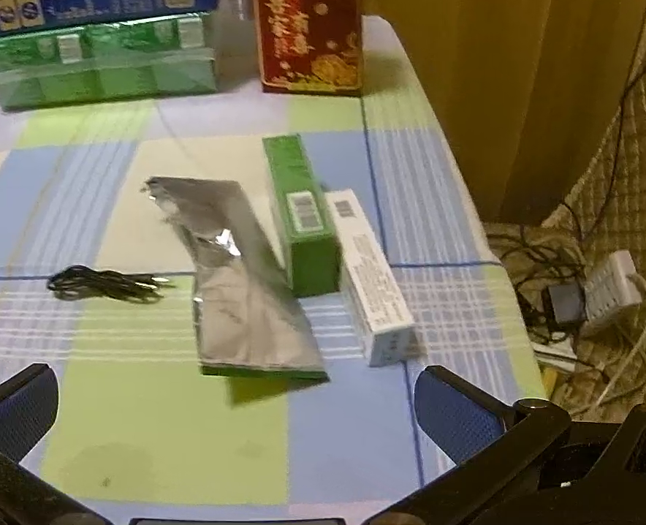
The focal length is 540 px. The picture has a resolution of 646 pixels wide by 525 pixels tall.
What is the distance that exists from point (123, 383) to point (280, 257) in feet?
0.476

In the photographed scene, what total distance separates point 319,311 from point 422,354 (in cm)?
7.6

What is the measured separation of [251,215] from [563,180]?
2.555ft

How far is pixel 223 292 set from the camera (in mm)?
324

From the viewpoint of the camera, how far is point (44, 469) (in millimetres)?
280

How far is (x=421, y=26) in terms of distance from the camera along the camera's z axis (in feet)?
2.390

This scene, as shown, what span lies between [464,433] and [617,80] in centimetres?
92.9

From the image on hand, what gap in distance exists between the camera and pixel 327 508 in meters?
0.280

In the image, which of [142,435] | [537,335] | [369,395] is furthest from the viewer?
[537,335]

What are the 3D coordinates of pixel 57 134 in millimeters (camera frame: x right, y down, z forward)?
(-274, -133, 512)

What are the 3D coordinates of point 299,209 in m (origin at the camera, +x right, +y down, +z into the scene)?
(-0.015, -0.035, 0.359)

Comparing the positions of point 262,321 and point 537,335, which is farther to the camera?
point 537,335

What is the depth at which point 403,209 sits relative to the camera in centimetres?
44.4

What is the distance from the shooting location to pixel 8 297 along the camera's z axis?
1.211 feet

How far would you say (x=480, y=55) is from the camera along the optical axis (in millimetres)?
773

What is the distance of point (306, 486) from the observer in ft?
0.948

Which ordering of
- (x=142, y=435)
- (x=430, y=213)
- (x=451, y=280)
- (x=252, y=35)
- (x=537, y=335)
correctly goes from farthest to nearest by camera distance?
(x=537, y=335), (x=252, y=35), (x=430, y=213), (x=451, y=280), (x=142, y=435)

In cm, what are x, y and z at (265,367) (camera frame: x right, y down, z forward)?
(-3.2, 6.1, 31.4)

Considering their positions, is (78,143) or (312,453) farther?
(78,143)

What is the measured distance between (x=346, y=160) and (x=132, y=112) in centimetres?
23.6

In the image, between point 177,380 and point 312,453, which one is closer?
point 312,453

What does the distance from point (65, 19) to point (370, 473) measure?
50.3 cm

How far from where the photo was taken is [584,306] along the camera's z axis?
72.6 centimetres
